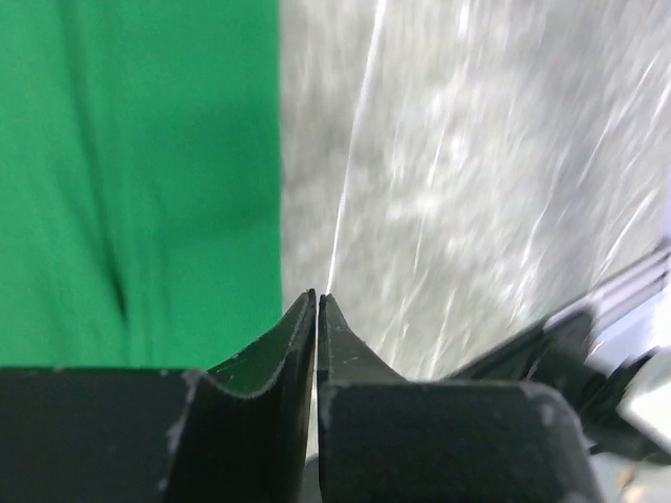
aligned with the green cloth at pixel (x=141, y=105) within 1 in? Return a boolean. False
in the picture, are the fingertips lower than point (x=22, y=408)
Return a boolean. False.
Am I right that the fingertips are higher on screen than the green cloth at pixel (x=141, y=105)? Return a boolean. False.
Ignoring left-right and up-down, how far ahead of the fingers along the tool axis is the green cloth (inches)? About 3.8 in along the axis.
